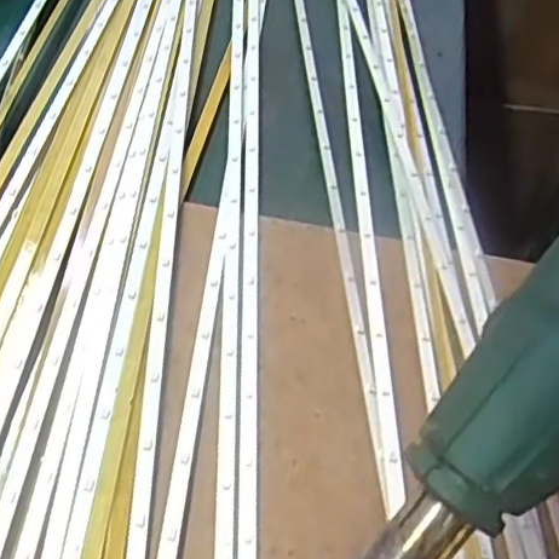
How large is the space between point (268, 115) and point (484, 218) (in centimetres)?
85.1

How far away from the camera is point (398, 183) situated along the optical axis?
357mm

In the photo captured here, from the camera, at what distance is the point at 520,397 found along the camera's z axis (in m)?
0.190

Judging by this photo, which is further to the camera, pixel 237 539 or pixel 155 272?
pixel 155 272

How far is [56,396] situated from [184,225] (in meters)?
0.097

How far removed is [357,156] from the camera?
362 millimetres

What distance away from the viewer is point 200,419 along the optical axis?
0.274 meters

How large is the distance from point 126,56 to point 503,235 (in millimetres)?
920

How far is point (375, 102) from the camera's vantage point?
0.381 m

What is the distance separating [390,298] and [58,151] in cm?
16.2

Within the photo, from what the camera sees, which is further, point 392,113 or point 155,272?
point 392,113

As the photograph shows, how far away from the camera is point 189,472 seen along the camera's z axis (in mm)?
262

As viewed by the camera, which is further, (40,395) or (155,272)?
(155,272)

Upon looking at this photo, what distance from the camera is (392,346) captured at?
0.308 metres

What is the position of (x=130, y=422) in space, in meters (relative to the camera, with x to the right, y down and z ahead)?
(-0.054, 0.051, 0.265)

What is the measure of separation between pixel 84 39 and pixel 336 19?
0.478 feet

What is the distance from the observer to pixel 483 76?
3.168ft

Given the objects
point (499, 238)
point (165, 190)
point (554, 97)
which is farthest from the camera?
point (499, 238)

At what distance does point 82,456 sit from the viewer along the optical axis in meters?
0.254

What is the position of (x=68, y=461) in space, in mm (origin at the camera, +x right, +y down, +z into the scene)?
(-73, 63, 251)

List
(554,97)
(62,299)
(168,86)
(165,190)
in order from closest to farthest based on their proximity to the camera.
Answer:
(62,299)
(165,190)
(168,86)
(554,97)

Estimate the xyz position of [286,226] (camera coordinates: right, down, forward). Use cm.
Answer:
(0.2, -2.4, 33.3)

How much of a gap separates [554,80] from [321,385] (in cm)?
79.7
